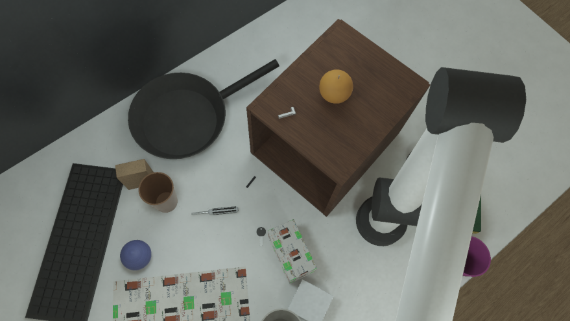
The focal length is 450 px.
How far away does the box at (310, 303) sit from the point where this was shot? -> 97.0 centimetres
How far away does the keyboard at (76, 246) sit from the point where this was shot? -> 101.8 centimetres
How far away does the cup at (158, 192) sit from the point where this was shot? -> 106.7 centimetres
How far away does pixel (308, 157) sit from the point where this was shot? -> 87.0 centimetres
